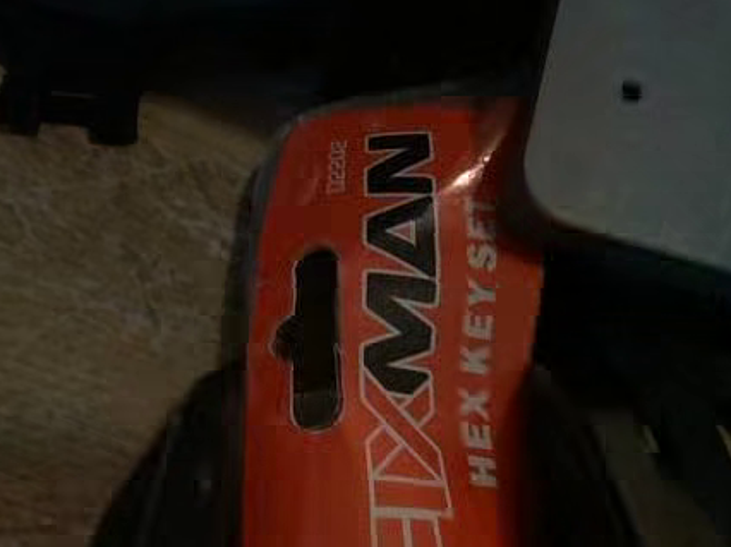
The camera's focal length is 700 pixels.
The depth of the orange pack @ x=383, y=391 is 10.0 centimetres.
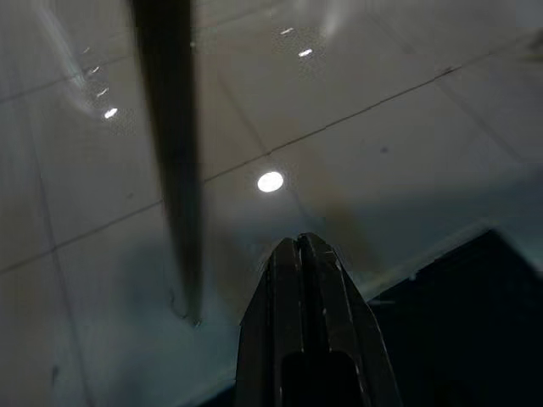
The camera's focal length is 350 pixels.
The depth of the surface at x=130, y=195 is 89.8 centimetres.
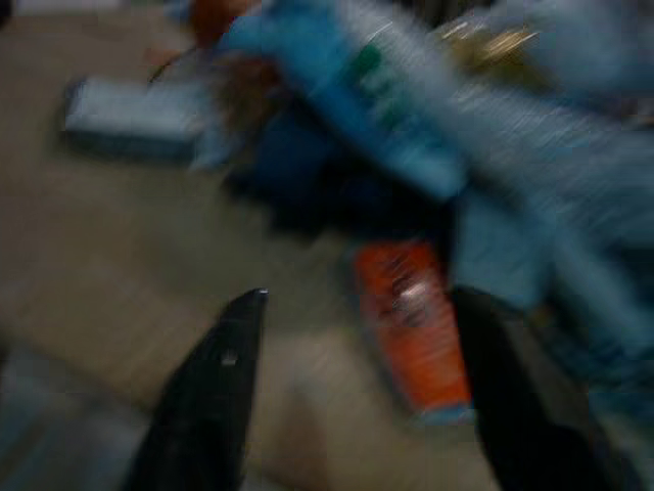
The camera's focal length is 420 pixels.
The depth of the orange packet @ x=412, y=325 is 20.9 centimetres.
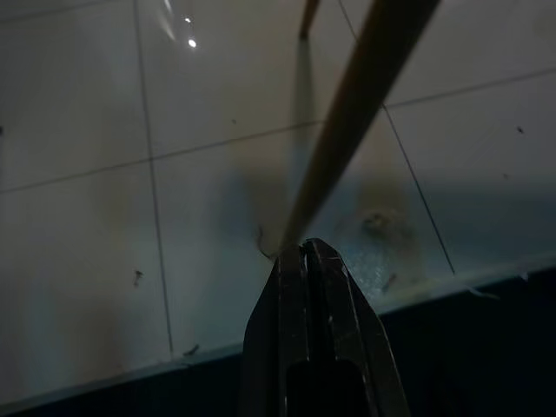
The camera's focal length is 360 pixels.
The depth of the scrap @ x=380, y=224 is 80.3 centimetres.
